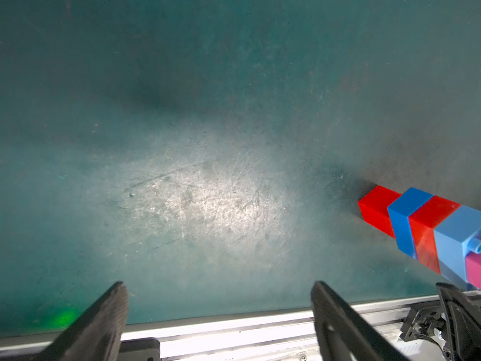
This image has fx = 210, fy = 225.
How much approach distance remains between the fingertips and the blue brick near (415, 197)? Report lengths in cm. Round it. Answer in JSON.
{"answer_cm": 10}
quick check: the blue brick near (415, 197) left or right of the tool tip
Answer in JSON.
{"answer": "right"}
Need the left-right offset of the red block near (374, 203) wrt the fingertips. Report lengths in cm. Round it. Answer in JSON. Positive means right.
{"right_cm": 17}
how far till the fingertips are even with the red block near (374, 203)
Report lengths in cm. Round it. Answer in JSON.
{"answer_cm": 13}
